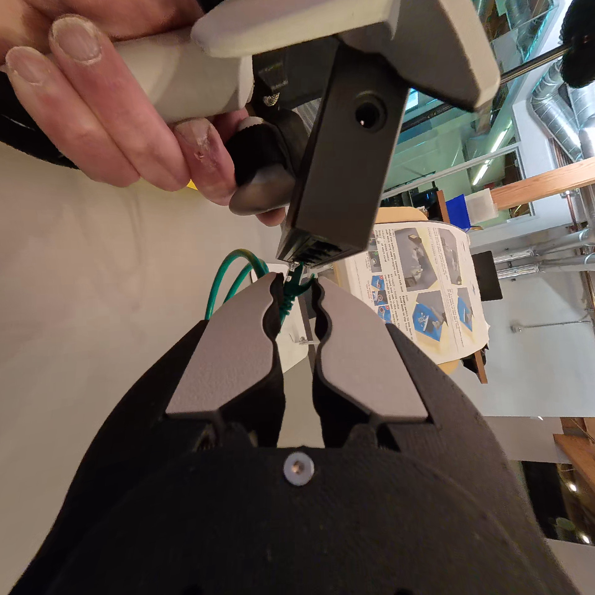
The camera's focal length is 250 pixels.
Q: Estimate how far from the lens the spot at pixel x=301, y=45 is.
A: roughly 1042 mm
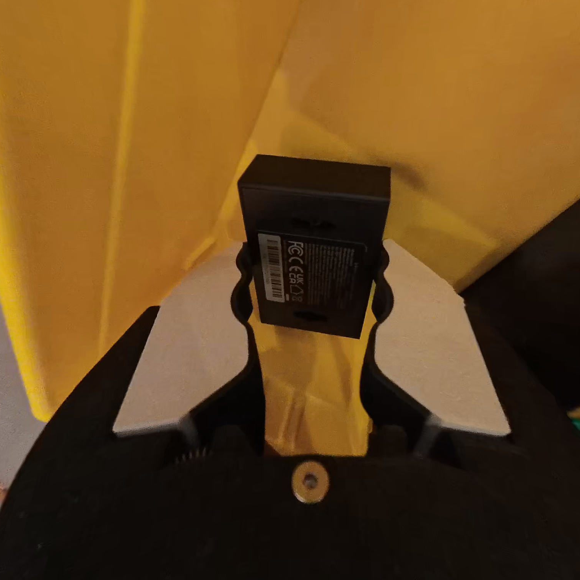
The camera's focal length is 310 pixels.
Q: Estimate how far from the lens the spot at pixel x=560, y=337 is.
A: roughly 99 mm
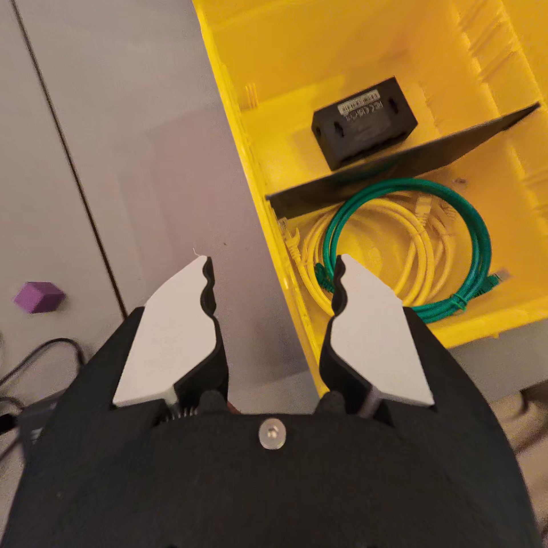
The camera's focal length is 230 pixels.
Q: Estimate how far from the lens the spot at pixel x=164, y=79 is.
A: roughly 260 mm
